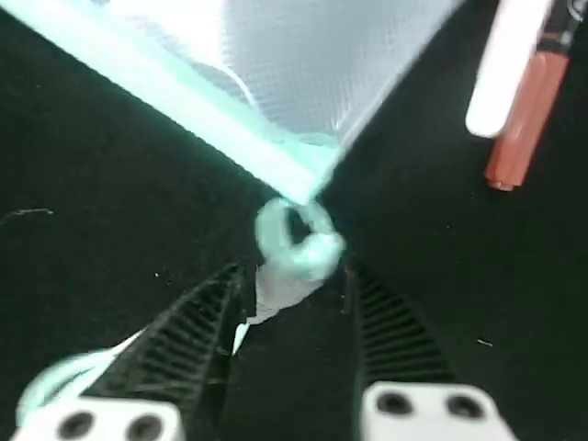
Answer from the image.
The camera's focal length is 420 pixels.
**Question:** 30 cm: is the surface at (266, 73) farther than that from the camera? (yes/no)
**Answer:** no

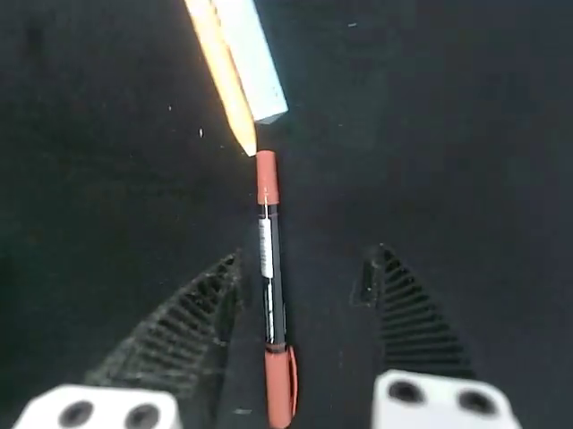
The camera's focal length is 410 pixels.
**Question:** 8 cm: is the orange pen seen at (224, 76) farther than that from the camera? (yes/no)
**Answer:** yes

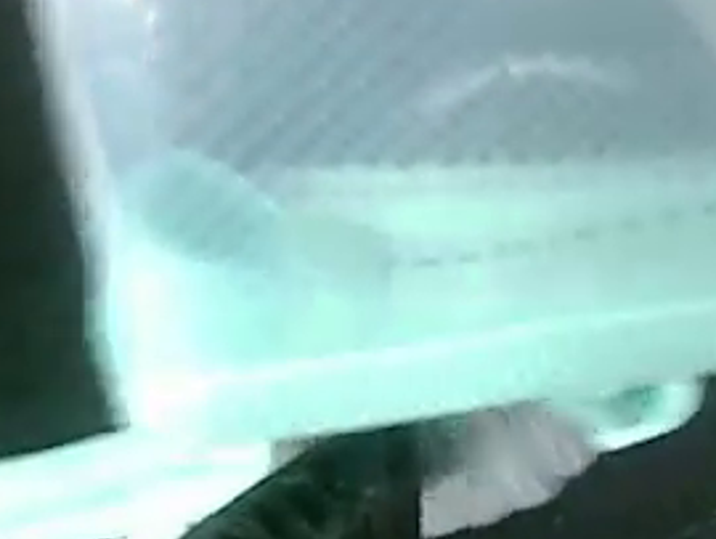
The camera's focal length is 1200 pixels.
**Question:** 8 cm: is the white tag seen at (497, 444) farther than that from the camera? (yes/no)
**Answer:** yes

